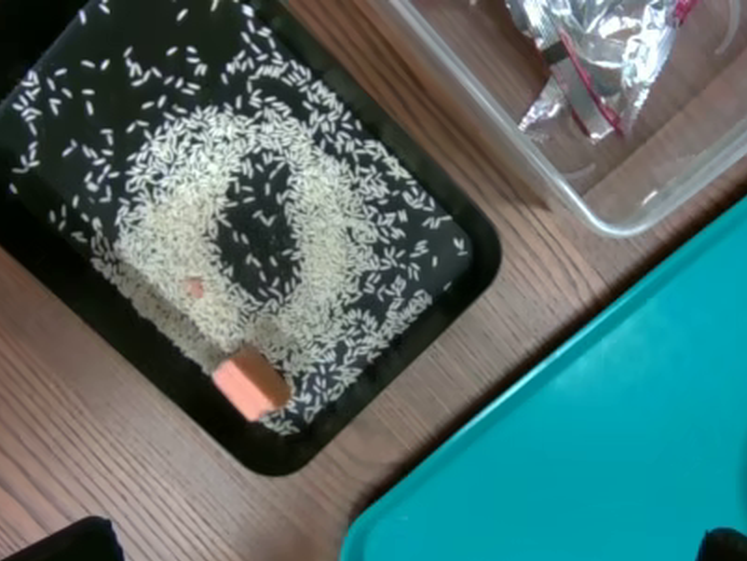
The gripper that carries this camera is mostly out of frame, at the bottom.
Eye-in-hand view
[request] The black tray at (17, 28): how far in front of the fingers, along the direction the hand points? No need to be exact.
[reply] 11 inches.
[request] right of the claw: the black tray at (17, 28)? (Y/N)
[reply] N.
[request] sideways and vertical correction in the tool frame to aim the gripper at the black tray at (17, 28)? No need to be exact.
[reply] 8 inches to the left; 3 inches up.
